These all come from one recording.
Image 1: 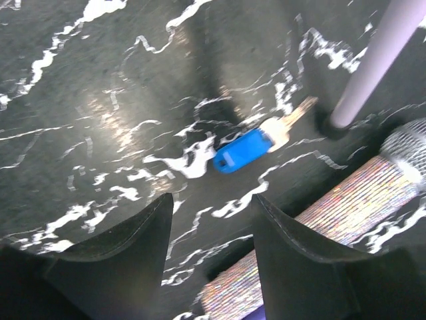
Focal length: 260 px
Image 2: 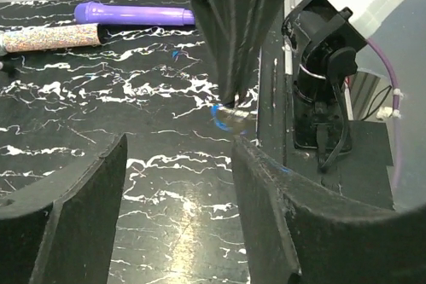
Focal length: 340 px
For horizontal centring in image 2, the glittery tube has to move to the right.
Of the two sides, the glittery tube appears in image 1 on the right.
